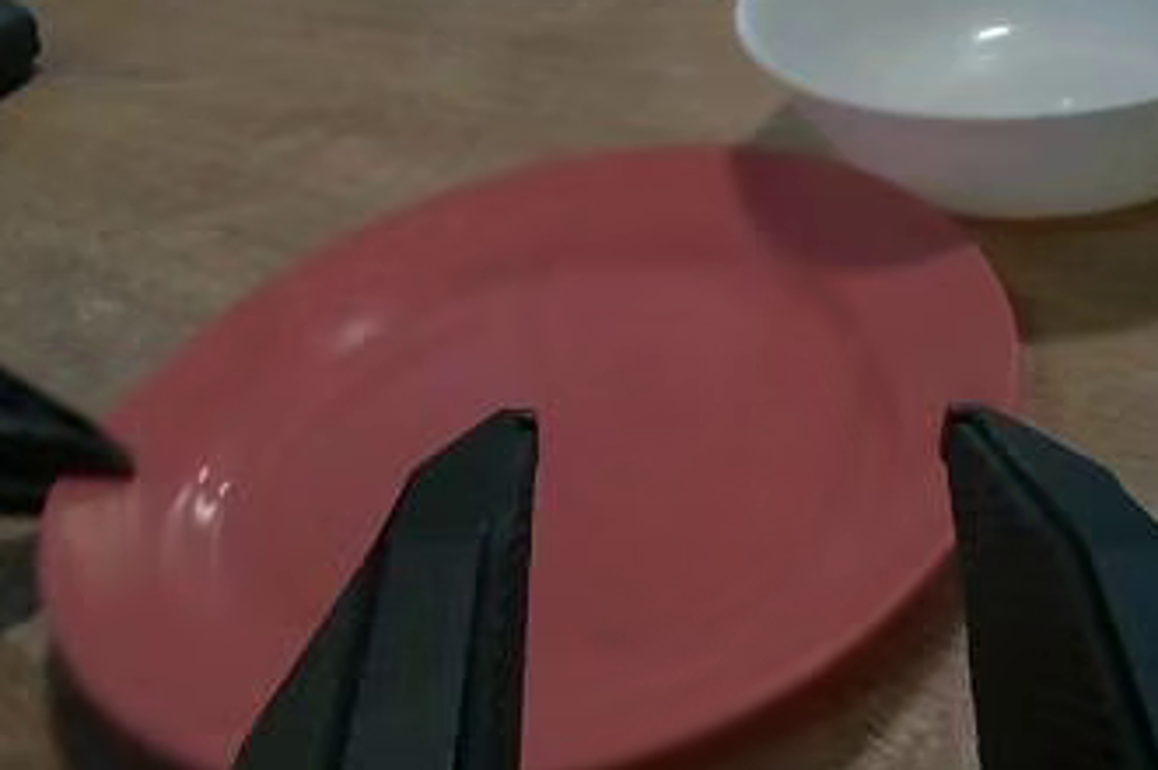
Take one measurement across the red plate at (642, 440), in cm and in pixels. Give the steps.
Real size ≈ 20.4 cm
Endpoints: (67, 657), (1007, 304)
Size in pixels = √((1007 - 67)² + (657 - 304)²) = 1004 px
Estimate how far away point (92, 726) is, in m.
0.28
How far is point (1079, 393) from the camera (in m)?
0.29
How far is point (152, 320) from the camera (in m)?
0.41
